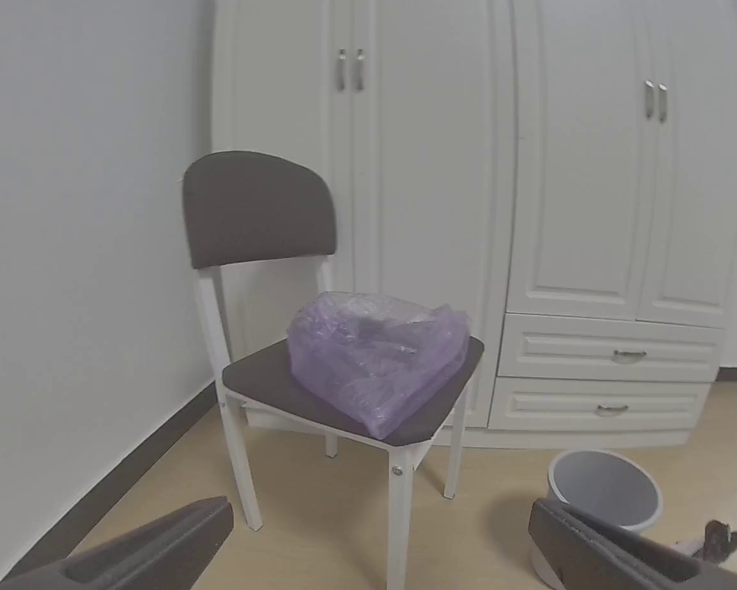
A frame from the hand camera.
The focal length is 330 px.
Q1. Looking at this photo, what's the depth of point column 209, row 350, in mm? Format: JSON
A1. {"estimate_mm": 532}

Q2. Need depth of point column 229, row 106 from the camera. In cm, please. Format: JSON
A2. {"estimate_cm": 81.8}

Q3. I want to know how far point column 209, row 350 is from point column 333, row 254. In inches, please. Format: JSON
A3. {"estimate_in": 16.9}

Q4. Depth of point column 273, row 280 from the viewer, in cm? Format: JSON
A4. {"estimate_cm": 90.0}

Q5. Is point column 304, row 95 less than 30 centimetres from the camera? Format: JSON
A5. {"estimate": false}

